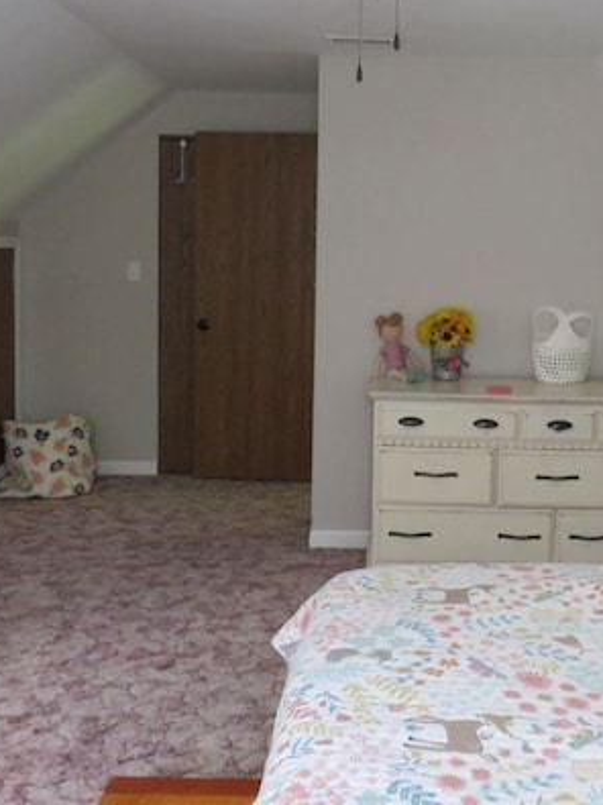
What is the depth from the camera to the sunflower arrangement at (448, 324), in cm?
376.2
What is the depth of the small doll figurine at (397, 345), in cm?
380.9
